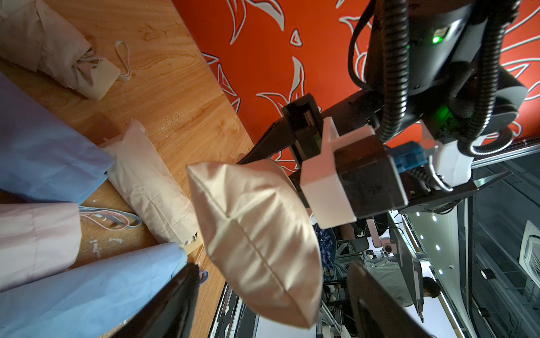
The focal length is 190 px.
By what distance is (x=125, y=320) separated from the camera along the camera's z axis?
191 mm

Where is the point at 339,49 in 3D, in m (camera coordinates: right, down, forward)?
(0.196, -0.317, 0.560)

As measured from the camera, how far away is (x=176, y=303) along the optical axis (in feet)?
0.246

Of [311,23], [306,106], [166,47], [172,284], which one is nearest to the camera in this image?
[172,284]

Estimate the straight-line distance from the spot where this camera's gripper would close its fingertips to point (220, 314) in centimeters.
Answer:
33.9

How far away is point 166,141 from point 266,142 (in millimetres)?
257

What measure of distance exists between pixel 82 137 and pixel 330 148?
0.253 meters

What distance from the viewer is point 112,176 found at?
0.233 m

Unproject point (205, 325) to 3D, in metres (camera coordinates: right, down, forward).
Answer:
(-0.111, 0.248, 0.309)

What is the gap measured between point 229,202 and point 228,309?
15.03 inches

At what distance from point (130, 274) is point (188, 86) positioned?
0.383 meters

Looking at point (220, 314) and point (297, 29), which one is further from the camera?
point (297, 29)

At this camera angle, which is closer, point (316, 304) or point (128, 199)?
point (316, 304)

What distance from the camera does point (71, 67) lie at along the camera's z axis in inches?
8.60

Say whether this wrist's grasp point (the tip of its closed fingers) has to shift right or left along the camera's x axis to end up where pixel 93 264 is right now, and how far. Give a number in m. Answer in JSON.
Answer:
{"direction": "left", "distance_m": 0.176}

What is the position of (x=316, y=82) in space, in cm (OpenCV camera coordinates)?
(14.2, -24.7, 61.8)

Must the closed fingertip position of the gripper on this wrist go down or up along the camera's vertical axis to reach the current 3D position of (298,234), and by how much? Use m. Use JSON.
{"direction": "up", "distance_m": 0.018}

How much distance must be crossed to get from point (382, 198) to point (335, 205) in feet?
0.082

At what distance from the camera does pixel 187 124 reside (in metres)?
0.411

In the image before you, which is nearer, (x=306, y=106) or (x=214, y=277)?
(x=306, y=106)

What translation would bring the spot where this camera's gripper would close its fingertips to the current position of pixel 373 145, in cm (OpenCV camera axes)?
(5.7, -6.0, 1.4)

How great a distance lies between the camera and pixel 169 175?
280 mm

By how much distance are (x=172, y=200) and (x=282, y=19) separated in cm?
54.4

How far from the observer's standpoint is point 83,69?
22.4 centimetres

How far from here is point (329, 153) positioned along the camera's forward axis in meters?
0.123

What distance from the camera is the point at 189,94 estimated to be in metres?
0.448

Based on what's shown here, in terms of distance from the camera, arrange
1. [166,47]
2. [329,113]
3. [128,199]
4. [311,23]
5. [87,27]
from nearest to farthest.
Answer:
1. [329,113]
2. [128,199]
3. [87,27]
4. [166,47]
5. [311,23]
